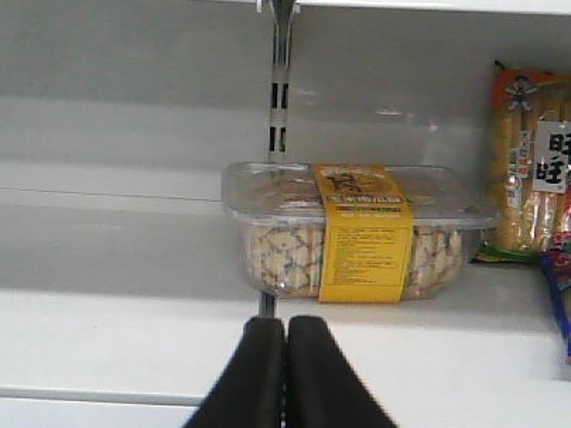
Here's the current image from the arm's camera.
camera-to-point (28,68) distance: 74.8 cm.
camera-to-point (519,146) distance: 69.4 cm.
camera-to-point (142,45) distance: 73.6 cm.
